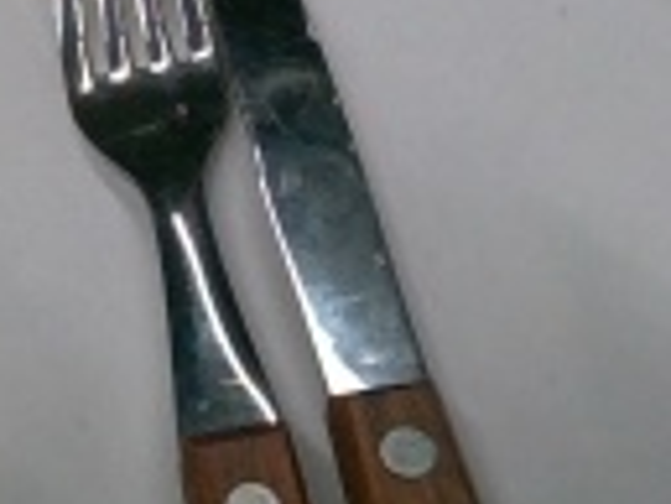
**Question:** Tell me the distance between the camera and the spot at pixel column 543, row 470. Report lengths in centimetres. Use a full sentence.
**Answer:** The camera sees the spot at pixel column 543, row 470 at a depth of 13.9 cm.

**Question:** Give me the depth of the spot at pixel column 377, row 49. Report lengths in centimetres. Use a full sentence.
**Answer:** The camera sees the spot at pixel column 377, row 49 at a depth of 17.7 cm.

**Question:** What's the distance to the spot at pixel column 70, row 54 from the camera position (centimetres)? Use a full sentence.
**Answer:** In this image, the depth of the spot at pixel column 70, row 54 is roughly 17.2 cm.

